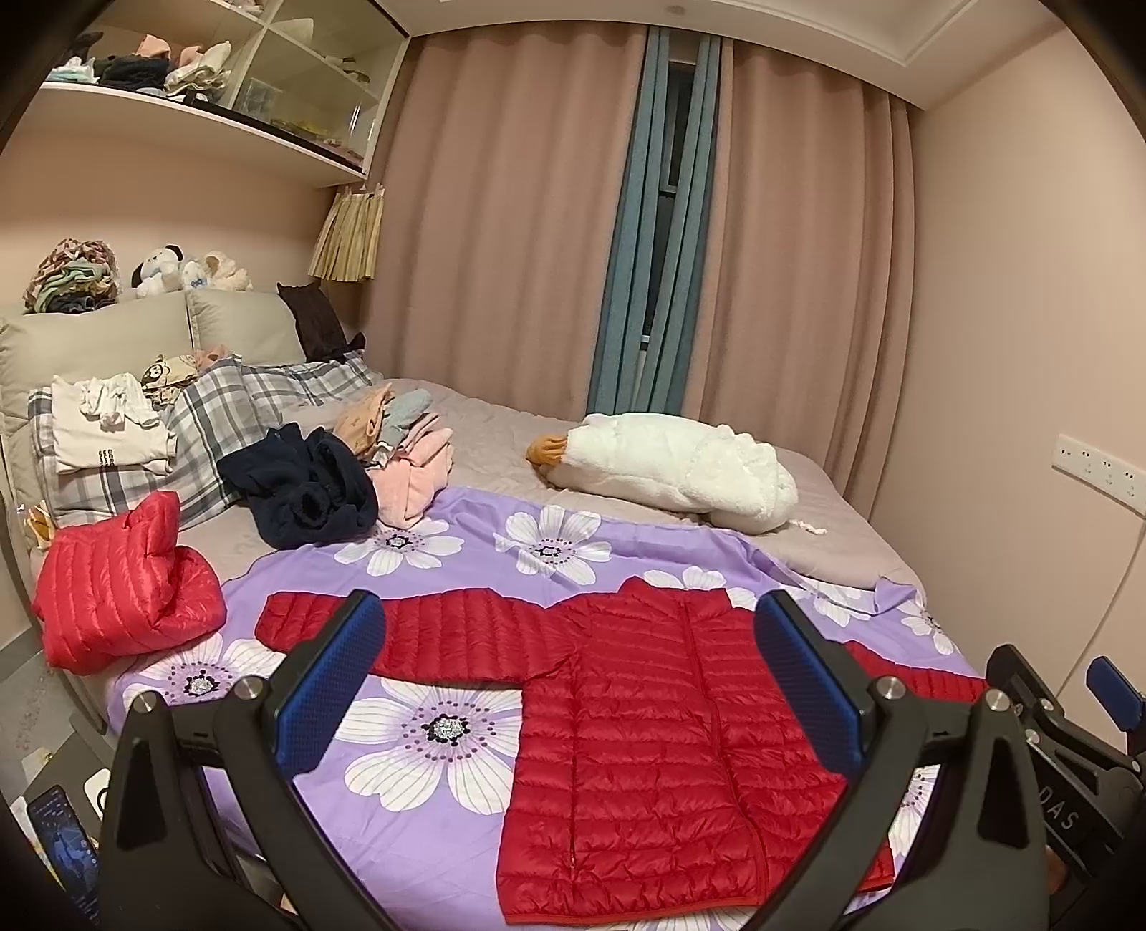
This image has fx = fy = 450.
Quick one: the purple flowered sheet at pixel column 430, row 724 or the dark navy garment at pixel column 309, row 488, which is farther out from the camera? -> the dark navy garment
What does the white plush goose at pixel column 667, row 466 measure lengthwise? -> approximately 568mm
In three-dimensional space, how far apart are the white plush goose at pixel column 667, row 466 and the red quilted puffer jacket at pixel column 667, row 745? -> approximately 601mm
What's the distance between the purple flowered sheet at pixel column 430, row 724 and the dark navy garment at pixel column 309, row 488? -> approximately 483mm
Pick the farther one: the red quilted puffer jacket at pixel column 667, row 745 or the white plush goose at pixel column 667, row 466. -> the white plush goose
